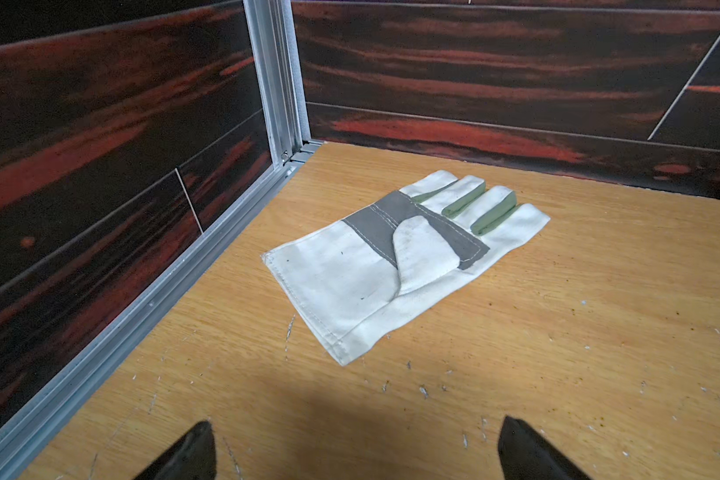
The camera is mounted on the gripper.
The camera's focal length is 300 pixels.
To grab the white-and-grey work glove at pixel <378, 269>, do I steer left or right? Answer: right
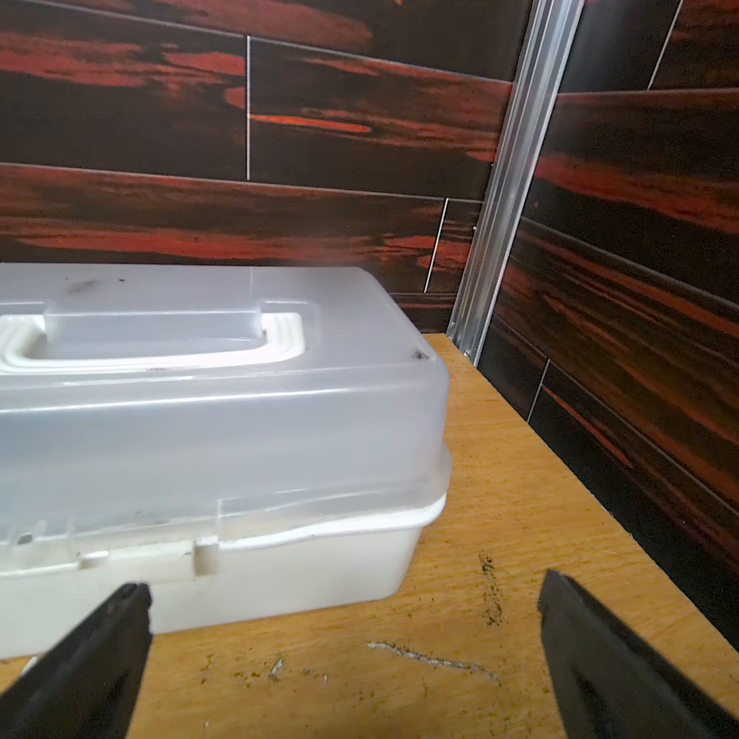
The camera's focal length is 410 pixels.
To grab the translucent box at pixel <90, 435>, do I steer left or right? Answer: left
